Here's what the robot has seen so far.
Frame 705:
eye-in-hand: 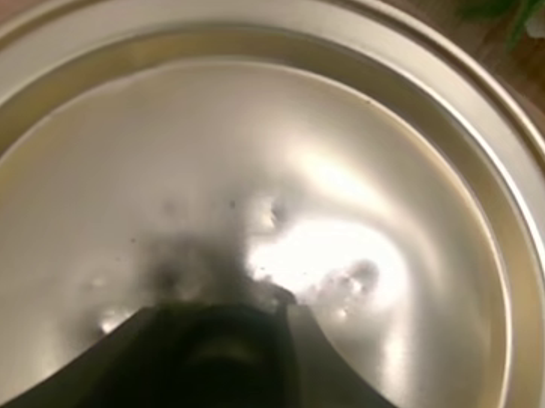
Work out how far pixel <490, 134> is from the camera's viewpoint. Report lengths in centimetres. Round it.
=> 13
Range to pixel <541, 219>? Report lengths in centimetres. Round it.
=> 13
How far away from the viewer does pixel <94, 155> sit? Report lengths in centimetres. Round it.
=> 14
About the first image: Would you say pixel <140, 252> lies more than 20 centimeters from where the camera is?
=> No.
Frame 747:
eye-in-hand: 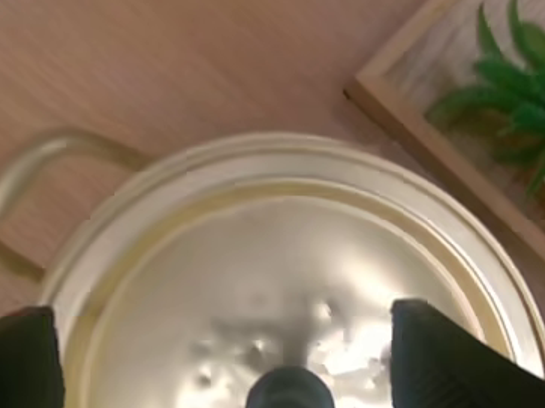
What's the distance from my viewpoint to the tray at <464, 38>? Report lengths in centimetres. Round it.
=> 26
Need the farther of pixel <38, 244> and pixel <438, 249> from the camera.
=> pixel <38, 244>
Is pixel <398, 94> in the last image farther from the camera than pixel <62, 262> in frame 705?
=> Yes.
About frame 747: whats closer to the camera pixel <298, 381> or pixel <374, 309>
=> pixel <298, 381>
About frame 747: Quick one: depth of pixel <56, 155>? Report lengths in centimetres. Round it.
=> 26
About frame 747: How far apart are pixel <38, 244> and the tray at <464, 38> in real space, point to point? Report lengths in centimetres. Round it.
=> 21
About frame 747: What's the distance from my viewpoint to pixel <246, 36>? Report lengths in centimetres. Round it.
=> 26
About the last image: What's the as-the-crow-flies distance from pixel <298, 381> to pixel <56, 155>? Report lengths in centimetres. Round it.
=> 16
